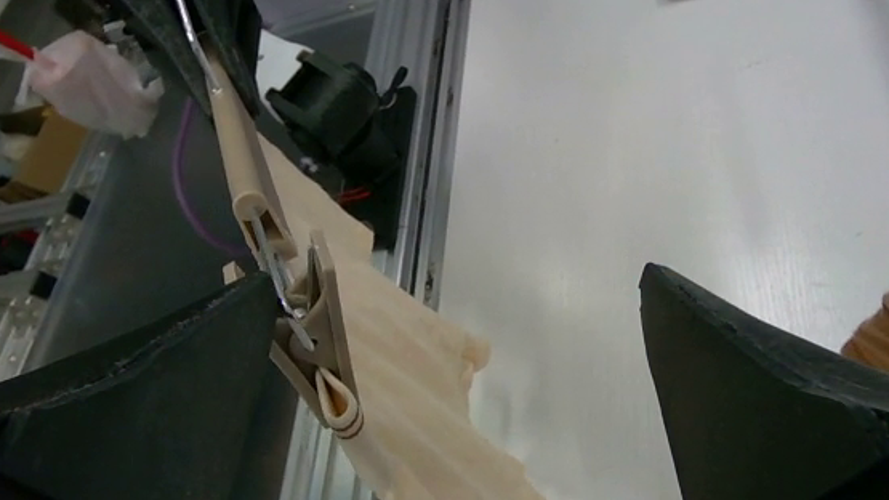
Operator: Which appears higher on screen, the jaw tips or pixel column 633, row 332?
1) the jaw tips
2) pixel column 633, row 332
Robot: 1)
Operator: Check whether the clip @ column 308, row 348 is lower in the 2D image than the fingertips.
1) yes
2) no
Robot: 1)
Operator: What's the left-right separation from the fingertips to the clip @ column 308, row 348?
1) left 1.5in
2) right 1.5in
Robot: 1)
